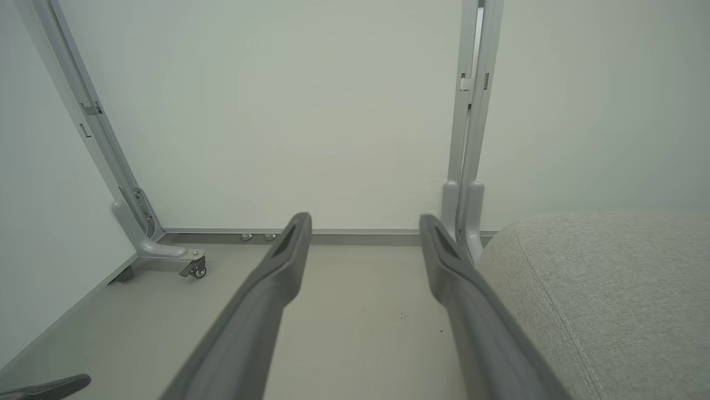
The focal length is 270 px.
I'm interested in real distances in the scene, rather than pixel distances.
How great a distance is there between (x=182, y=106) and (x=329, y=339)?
2.283ft

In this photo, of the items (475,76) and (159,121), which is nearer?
(475,76)

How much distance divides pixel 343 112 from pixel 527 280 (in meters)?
0.530

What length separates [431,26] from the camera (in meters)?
0.569

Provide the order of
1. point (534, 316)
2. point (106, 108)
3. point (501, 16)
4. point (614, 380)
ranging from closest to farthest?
point (614, 380)
point (534, 316)
point (501, 16)
point (106, 108)

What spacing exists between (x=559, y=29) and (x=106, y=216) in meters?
1.172

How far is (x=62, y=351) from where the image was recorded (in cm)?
62.3

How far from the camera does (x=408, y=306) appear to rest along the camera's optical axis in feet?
2.185

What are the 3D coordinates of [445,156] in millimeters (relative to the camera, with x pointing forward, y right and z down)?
(700, 234, -111)

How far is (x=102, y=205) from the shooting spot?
70.2cm

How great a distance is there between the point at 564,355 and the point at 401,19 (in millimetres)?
624

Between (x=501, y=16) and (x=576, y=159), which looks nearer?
(x=501, y=16)

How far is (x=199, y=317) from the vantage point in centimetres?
68.7

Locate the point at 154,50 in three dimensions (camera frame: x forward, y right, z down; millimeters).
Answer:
(648, -491, -365)

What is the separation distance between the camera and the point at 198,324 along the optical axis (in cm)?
67.0

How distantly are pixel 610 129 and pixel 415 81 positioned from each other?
0.471 metres

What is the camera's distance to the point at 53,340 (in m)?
0.650

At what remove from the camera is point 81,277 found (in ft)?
2.124

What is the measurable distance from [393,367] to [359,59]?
66.1cm

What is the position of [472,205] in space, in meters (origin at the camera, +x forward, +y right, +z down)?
(0.734, 0.319, 0.016)

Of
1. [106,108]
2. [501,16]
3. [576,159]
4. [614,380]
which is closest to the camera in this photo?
[614,380]

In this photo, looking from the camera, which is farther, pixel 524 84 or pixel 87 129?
pixel 87 129

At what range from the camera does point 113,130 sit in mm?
763
